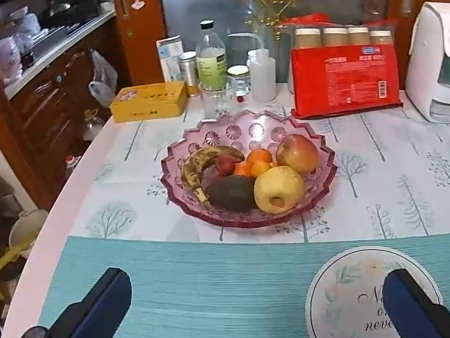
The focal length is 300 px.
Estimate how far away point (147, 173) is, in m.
0.561
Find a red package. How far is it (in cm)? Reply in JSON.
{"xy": [335, 80], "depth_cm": 61.4}
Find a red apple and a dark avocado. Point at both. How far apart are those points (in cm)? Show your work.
Red apple: pixel (297, 153), depth ~ 46.3 cm
Dark avocado: pixel (229, 193), depth ~ 44.7 cm
Offset across the image ~ 12.0 cm
Depth offset = 46.3 - 44.7 = 1.6 cm
Total distance = sqrt(offset across the image**2 + depth offset**2) = sqrt(12.0**2 + 1.6**2) = 12.1 cm
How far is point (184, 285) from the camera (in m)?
0.398
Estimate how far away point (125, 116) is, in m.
0.688
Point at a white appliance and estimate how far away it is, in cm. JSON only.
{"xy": [449, 91], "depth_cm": 57.1}
